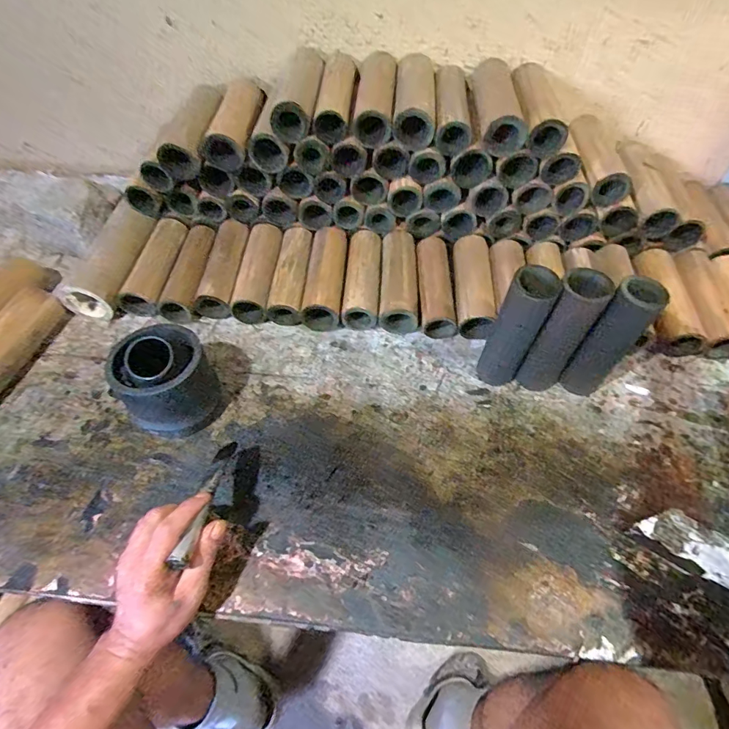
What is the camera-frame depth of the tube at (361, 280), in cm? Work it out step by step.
Opposite edges: (366, 230), (359, 329)
True size across the view ~ 15.9 cm
Apparent size = sqrt((366 - 359)**2 + (329 - 230)**2) = 99 px
Focal length ~ 420 px
Depth = focal length * true size / apparent size = 420 * 15.9 / 99 = 67.5 cm
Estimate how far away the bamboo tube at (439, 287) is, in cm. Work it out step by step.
Opposite edges: (428, 237), (441, 338)
True size across the view ~ 16.1 cm
Apparent size = sqrt((441 - 428)**2 + (338 - 237)**2) = 102 px
Depth = focal length * true size / apparent size = 420 * 16.1 / 102 = 66.3 cm
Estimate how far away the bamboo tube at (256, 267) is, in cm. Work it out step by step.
Opposite edges: (266, 223), (246, 323)
True size across the view ~ 16.2 cm
Apparent size = sqrt((266 - 246)**2 + (323 - 223)**2) = 102 px
Depth = focal length * true size / apparent size = 420 * 16.2 / 102 = 66.7 cm
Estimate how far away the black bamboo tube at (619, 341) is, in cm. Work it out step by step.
Opposite edges: (654, 280), (570, 392)
True size across the view ~ 17.3 cm
Apparent size = sqrt((654 - 570)**2 + (392 - 280)**2) = 140 px
Depth = focal length * true size / apparent size = 420 * 17.3 / 140 = 51.9 cm
